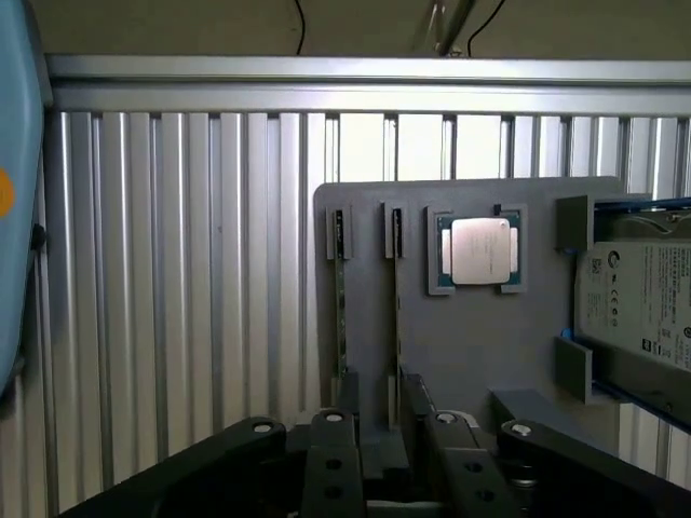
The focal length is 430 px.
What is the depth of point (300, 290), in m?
0.294
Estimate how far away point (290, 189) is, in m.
0.291
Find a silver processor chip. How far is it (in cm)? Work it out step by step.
Location: (481, 240)
Opposite edges: (481, 218), (481, 284)
Size in pixels = 284 - 218 = 66 px
True size: about 4.2 cm
Depth = focal length * true size / size in pixels = 430 * 4.2 / 66 = 27.4 cm
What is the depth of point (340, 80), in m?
0.286
